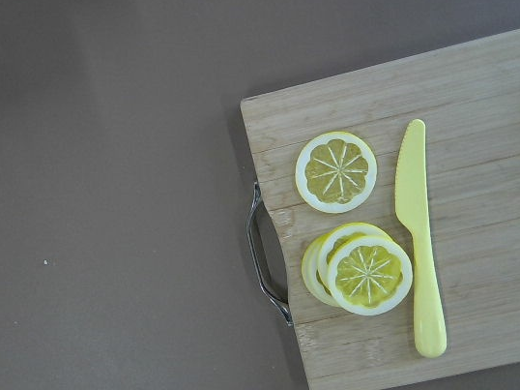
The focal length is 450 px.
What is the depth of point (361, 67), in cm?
33.4
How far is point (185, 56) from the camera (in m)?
0.342
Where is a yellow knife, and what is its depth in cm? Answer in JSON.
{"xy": [410, 184], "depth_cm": 32.1}
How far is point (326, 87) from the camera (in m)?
0.323
